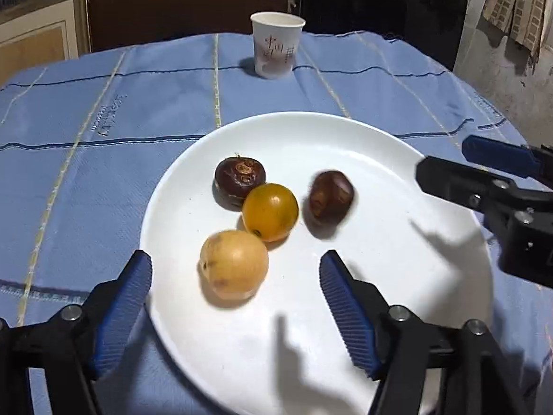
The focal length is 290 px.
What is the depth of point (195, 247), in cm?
18.8
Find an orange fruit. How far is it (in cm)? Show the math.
Pixel: (271, 208)
Endpoints: (246, 196), (293, 226)
Size in pixels = sqrt((293 - 246)^2 + (226 - 196)^2) = 56 px
Actual size ≈ 3.5 cm
Distance = focal length * actual size / size in pixels = 290 * 3.5 / 56 = 18.1 cm
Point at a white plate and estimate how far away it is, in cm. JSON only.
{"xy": [271, 359], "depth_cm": 14.3}
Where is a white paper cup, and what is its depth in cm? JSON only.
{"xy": [276, 31], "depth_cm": 32.6}
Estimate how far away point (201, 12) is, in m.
1.027
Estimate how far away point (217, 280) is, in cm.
14.7
